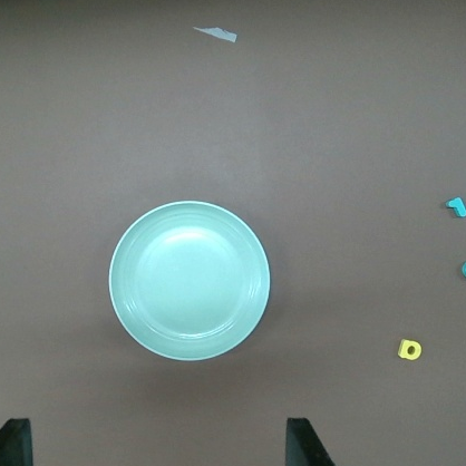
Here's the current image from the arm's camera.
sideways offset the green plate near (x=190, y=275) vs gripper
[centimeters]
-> Right by 1.3 cm
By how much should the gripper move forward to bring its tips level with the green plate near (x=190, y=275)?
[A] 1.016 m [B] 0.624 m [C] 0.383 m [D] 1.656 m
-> C
